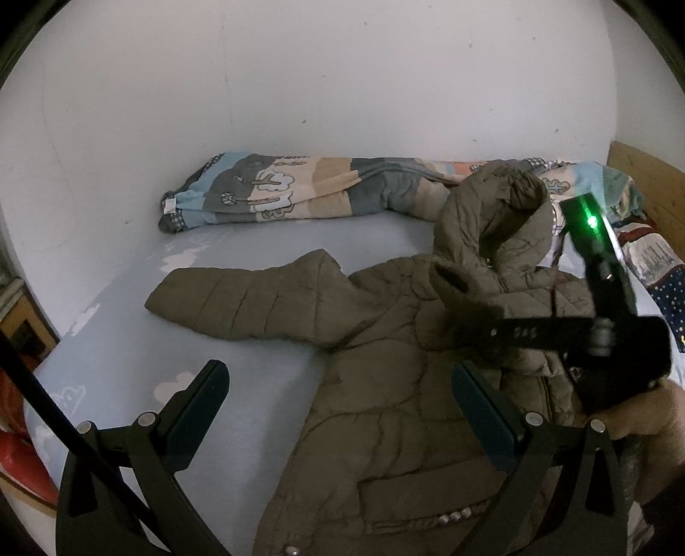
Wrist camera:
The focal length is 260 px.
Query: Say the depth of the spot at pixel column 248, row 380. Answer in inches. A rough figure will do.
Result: The camera is 12 inches from the spot at pixel column 248, row 380.
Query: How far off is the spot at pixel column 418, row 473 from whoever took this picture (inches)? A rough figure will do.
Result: Around 7 inches.
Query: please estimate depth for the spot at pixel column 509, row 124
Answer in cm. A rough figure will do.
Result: I'd estimate 80 centimeters.
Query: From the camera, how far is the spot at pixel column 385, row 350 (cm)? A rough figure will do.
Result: 28 centimeters from the camera.
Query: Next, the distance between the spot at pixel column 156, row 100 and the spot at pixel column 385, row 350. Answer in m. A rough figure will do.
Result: Approximately 0.99 meters.
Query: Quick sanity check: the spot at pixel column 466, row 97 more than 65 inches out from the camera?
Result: No.
